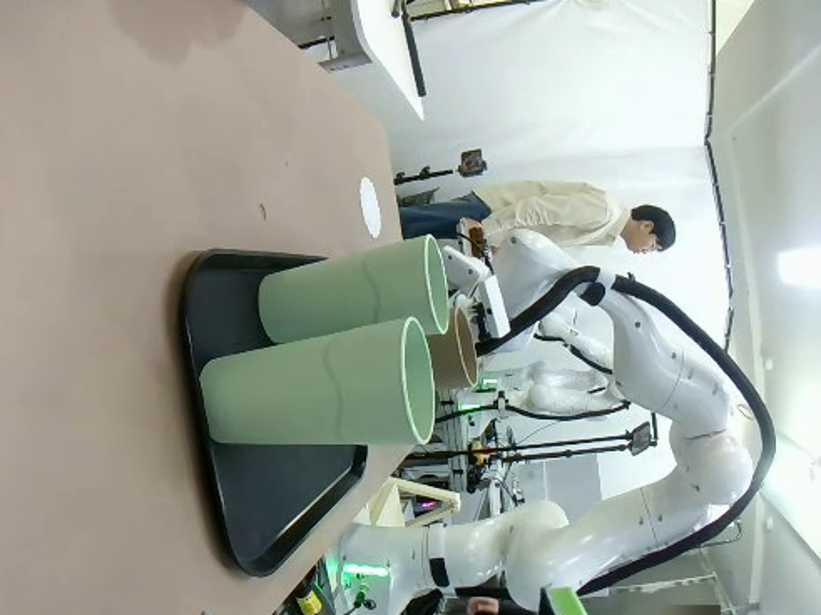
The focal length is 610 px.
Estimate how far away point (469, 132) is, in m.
3.584
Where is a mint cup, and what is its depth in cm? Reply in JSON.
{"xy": [393, 281], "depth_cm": 46.0}
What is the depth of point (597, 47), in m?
2.965
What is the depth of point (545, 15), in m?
2.823
